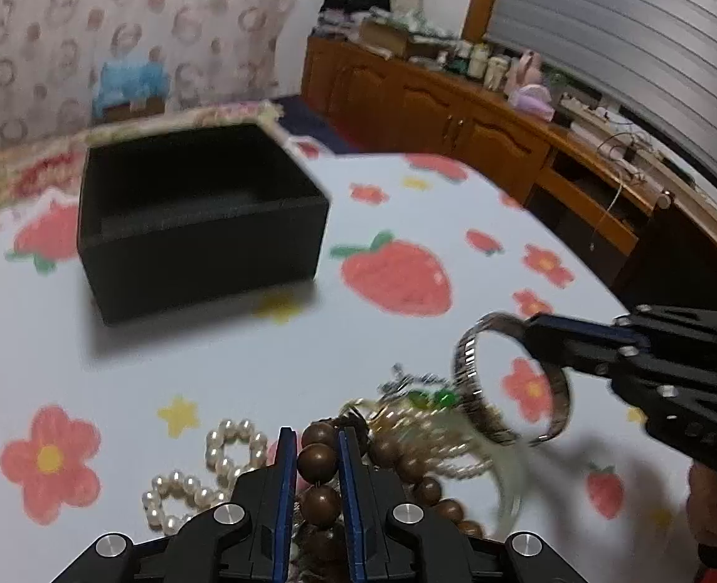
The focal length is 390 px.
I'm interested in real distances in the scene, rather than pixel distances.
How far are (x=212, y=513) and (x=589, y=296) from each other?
347mm

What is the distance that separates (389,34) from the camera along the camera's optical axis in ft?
4.782

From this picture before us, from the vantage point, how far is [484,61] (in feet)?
4.837

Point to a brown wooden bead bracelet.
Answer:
(317, 461)

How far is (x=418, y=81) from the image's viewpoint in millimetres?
1437

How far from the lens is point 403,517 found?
0.236 ft

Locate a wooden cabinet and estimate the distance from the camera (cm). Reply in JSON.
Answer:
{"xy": [476, 118], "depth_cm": 129.0}

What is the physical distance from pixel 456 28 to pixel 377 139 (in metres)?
0.772

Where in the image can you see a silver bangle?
(467,369)

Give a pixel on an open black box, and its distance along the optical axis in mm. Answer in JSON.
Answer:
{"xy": [206, 256], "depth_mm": 178}

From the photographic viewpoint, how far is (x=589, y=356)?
13.5 centimetres

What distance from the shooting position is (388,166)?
38.4cm

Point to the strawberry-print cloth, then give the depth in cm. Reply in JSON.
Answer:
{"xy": [382, 325], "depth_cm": 21.9}

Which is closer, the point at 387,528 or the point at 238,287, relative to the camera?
the point at 387,528

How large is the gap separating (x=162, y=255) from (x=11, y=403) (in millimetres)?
110

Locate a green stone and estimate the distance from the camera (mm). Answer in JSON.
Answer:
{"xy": [440, 398], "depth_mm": 187}

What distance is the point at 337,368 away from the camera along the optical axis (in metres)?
0.191

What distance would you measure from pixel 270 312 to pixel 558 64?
71.27 inches

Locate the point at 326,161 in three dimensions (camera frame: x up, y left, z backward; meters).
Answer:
(0.127, 0.029, -0.360)

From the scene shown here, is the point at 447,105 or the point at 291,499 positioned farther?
the point at 447,105

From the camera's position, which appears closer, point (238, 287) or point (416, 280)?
point (238, 287)

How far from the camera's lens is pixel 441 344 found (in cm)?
22.0

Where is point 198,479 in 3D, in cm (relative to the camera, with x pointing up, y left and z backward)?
(-7.4, 6.3, -13.1)
